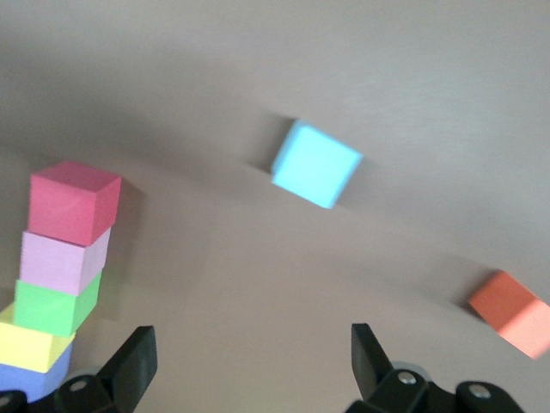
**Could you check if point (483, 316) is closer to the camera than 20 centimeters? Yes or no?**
No

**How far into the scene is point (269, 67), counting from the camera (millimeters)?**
329 millimeters

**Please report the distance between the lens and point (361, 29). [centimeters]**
31.9 centimeters

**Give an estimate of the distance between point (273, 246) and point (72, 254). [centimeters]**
21.2 centimeters

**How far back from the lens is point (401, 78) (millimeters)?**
334 millimeters

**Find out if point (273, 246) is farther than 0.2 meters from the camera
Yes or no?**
Yes

